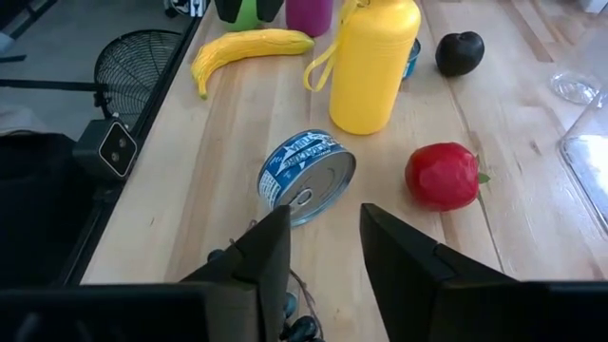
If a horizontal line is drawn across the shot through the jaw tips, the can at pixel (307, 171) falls above it.
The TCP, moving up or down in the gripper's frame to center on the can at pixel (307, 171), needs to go 0.028 m down.
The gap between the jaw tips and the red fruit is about 0.186 m.
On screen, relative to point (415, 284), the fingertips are higher.
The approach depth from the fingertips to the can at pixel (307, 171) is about 0.121 m.
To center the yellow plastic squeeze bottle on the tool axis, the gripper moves 0.045 m to the right and 0.053 m up.
